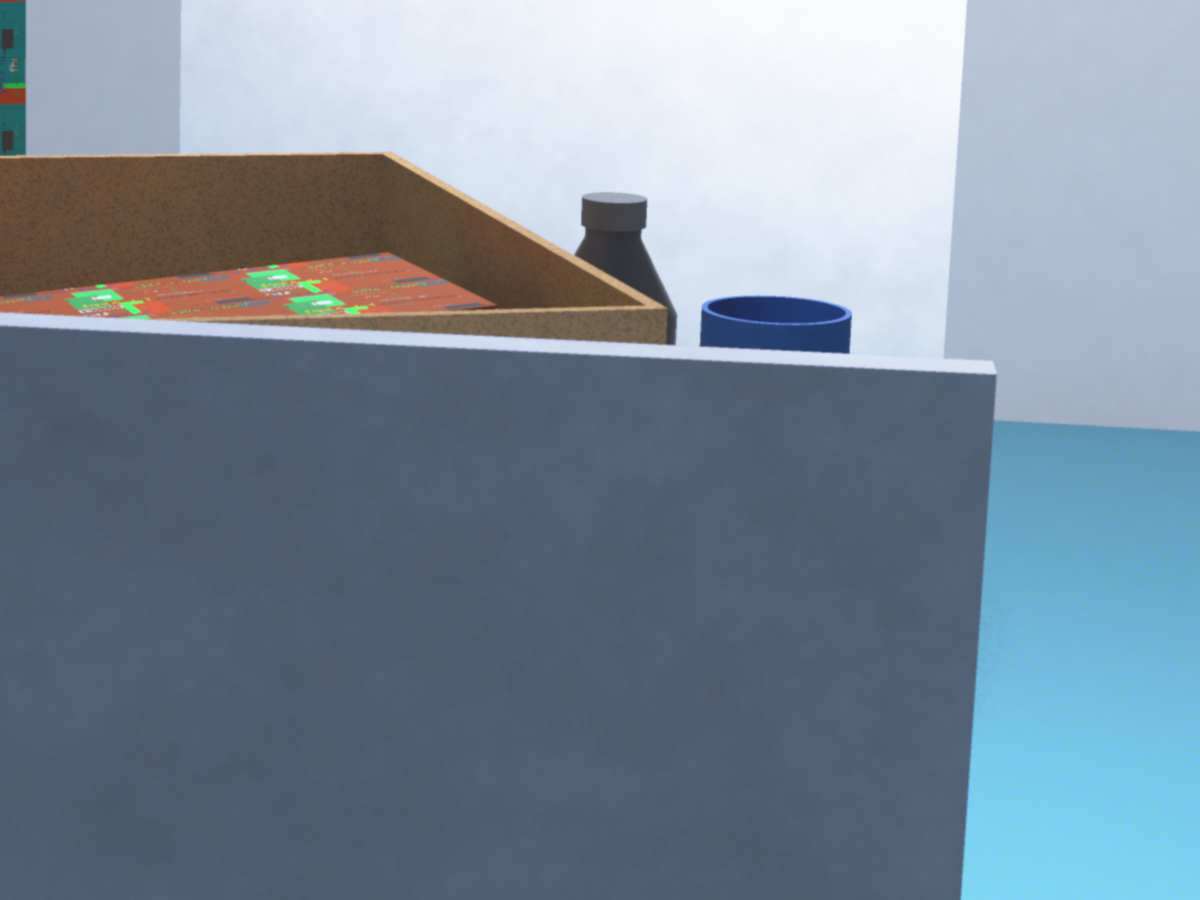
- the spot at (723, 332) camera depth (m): 1.72
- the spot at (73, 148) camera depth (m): 5.09
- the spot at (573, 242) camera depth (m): 3.07
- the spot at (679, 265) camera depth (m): 3.07
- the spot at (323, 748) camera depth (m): 1.09
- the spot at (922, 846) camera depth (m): 1.09
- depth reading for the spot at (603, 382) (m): 1.06
